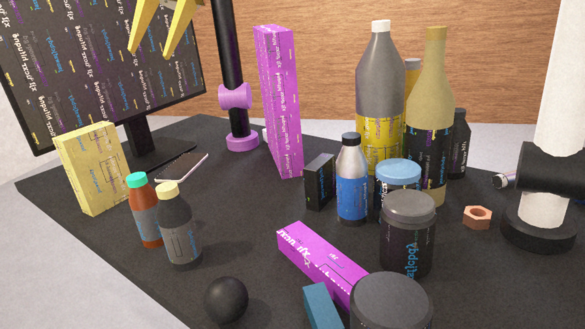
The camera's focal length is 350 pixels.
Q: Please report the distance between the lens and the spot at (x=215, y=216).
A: 66.7 cm
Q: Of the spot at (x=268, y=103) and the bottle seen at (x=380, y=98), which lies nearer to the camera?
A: The bottle seen at (x=380, y=98)
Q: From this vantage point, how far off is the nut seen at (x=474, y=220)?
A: 55.7 cm
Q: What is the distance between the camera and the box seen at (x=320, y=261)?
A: 47.8 cm
